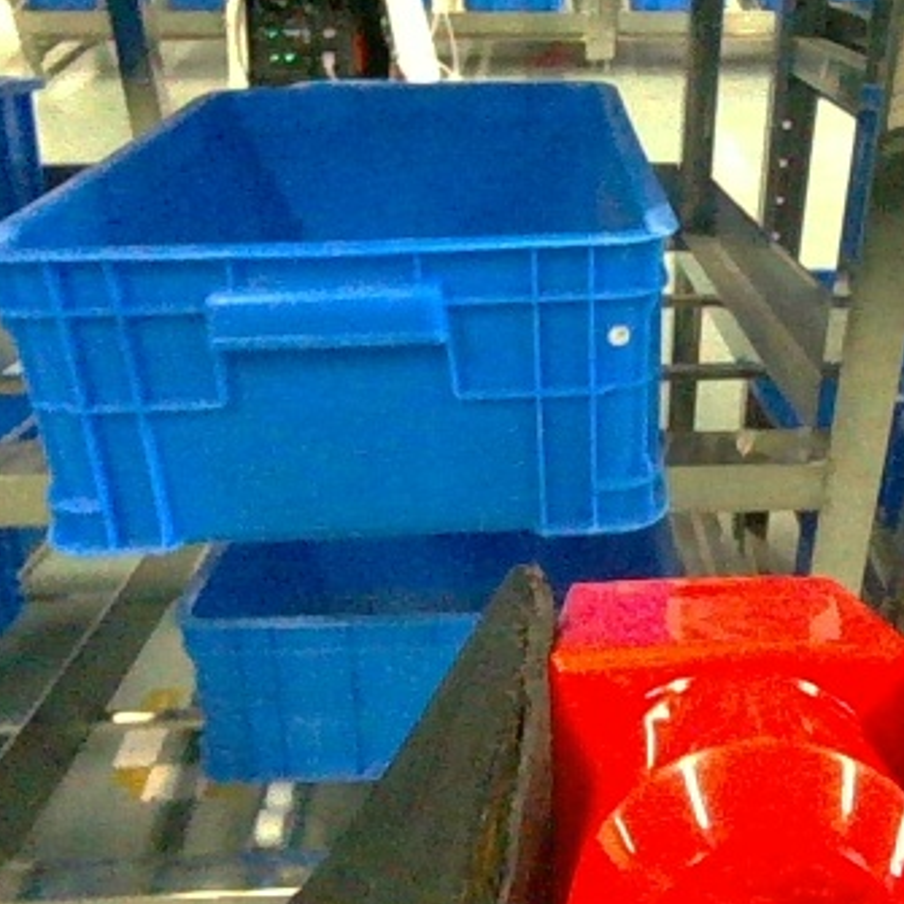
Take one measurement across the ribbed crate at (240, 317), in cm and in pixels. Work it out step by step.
Actual span ≈ 30.2 cm
Opposite edges: (4, 326), (659, 303)
Span in pixels = √((659 - 4)² + (326 - 303)²) = 655 px
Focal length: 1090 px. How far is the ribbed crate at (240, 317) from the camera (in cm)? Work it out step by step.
Distance from the camera = focal length · actual span / span in pixels = 1090 · 30.2 / 655 = 50.3 cm
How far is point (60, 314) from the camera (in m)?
0.490
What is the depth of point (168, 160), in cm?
71.7
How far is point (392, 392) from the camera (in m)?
0.518
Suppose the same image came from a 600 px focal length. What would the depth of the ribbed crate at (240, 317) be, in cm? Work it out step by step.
Distance from the camera = focal length · actual span / span in pixels = 600 · 30.2 / 655 = 27.7 cm
